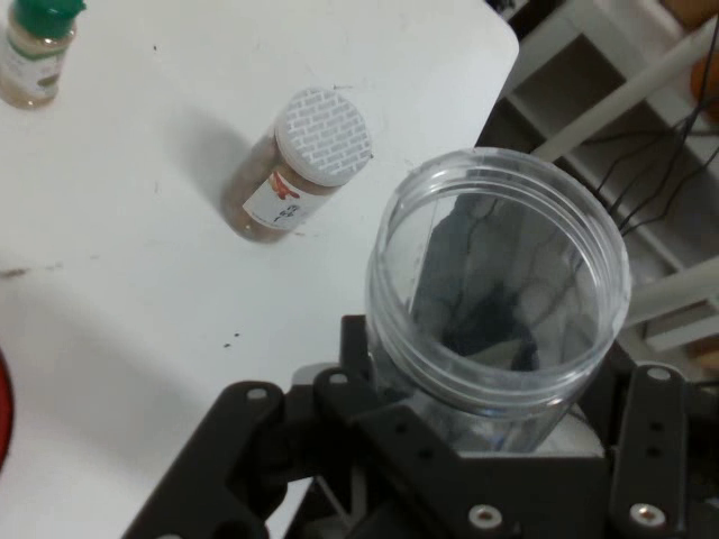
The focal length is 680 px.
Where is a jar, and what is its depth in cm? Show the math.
Pixel: (316, 146)
Opposite edges: (264, 137), (326, 199)
Size in the image = √((326 − 264)² + (199 − 137)²) = 88 px
Actual size ≈ 5.7 cm
Depth = focal length × actual size ÷ size in the image = 680 × 5.7 ÷ 88 = 44.0 cm
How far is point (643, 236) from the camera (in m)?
1.41
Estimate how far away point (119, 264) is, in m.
0.46
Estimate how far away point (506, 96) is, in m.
1.30
